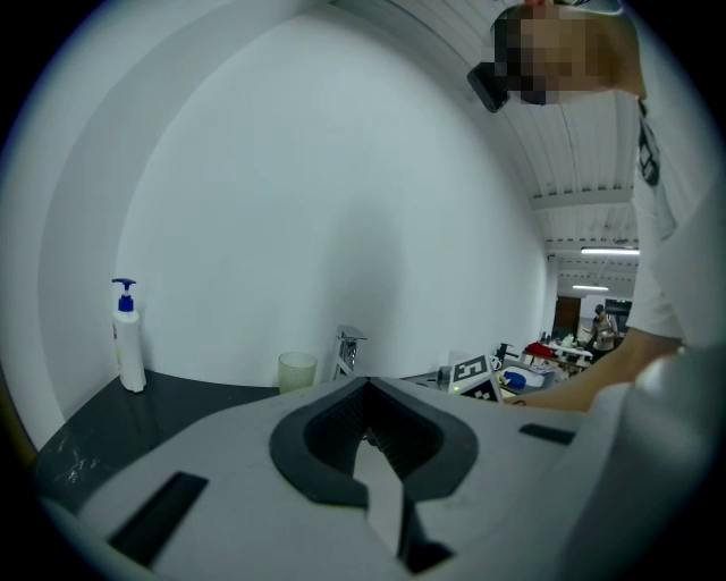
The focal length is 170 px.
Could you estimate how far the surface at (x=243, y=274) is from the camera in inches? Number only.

13

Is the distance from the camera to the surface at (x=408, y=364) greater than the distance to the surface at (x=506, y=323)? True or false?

false

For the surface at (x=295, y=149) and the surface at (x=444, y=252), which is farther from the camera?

surface at (x=444, y=252)

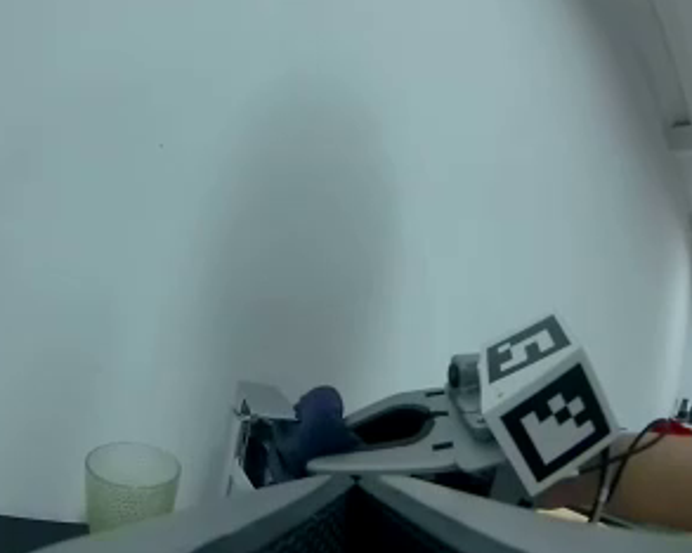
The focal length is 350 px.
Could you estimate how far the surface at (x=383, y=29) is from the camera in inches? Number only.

18

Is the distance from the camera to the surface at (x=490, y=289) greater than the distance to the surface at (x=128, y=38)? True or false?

true

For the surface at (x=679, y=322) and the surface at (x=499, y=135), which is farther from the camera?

surface at (x=679, y=322)

